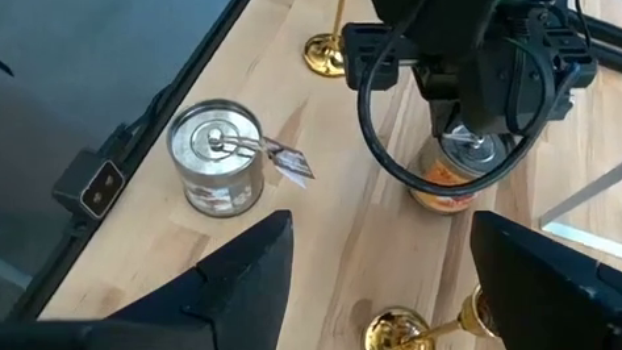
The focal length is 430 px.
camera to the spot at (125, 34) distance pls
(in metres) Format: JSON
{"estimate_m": 1.564}
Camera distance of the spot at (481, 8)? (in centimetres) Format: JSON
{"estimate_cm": 17.1}
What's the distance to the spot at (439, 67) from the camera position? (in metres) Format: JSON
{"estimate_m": 0.282}
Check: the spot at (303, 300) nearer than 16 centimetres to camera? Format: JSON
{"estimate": false}
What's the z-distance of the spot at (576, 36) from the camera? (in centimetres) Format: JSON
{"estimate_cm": 28.6}
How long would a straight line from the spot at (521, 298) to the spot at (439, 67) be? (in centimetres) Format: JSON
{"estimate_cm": 23.0}
